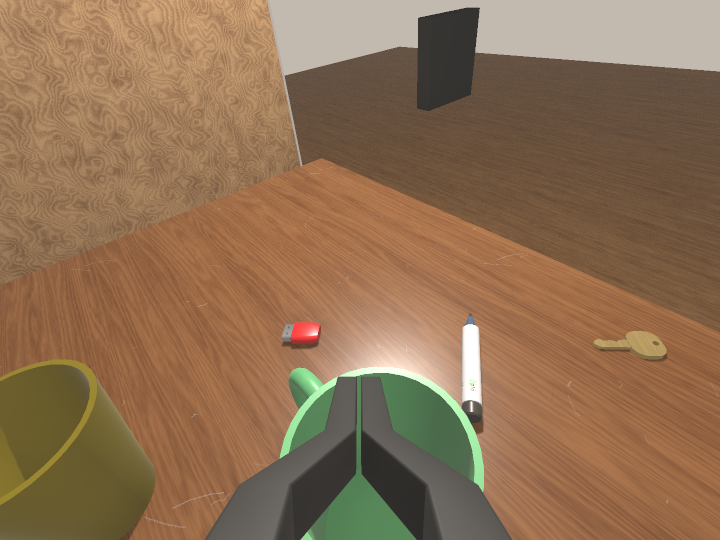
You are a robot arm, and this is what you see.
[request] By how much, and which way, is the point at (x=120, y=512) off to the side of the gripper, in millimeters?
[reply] left 122 millimeters
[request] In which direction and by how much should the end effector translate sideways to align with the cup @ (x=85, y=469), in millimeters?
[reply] left 119 millimeters
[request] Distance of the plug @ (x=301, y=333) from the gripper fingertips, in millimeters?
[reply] 158 millimeters
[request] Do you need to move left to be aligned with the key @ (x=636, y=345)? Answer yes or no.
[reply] no
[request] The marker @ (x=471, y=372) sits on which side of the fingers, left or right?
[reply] right
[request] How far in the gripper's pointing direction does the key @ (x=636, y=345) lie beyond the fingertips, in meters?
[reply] 0.117 meters
